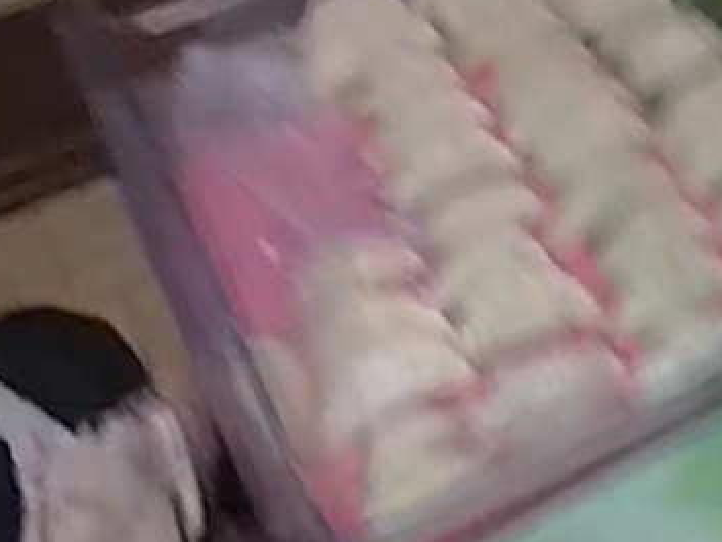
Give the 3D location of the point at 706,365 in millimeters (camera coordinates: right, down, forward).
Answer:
(163, 45, 525)

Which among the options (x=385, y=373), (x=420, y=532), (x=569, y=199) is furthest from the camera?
(x=569, y=199)

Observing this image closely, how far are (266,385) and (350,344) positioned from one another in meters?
0.049

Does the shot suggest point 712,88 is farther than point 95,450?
Yes

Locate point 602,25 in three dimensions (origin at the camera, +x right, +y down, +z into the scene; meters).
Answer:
(0.153, -0.156, 0.703)

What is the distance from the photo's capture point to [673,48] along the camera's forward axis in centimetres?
67.2

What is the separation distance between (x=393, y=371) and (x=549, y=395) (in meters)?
0.078

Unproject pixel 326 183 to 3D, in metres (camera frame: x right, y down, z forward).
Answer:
(-0.019, -0.050, 0.648)

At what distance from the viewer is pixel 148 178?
25.00 inches

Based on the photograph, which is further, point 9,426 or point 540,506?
point 540,506

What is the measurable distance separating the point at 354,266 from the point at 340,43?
17.4cm

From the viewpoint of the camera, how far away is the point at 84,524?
42.5cm

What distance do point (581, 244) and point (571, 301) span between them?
0.047m

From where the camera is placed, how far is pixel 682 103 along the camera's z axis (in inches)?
25.78

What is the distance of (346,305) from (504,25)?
0.230 m

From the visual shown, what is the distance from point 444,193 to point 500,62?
0.115 metres

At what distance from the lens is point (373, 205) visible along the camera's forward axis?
2.084ft

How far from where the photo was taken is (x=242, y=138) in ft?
2.165

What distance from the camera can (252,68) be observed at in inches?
27.30

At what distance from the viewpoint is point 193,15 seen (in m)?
0.725

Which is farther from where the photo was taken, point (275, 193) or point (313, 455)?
point (275, 193)

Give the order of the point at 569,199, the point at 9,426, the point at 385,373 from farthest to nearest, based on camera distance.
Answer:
the point at 569,199
the point at 385,373
the point at 9,426

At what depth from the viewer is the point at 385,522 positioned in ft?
1.628
